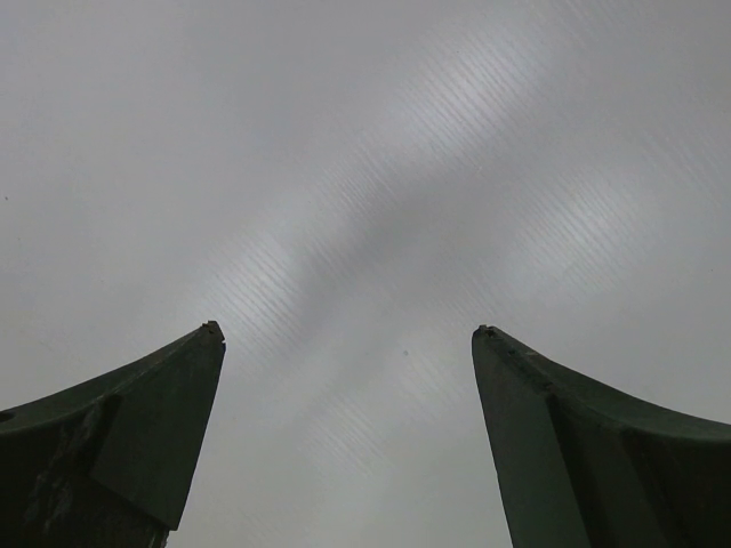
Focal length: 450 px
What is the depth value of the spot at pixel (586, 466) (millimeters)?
75 millimeters
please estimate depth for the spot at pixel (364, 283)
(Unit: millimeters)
283 millimeters
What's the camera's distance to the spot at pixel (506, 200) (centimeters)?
27.8 centimeters
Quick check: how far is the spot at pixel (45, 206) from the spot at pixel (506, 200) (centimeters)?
28.5 centimeters
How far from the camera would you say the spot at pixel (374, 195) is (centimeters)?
27.6 centimeters
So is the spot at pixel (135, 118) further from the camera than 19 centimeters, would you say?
yes
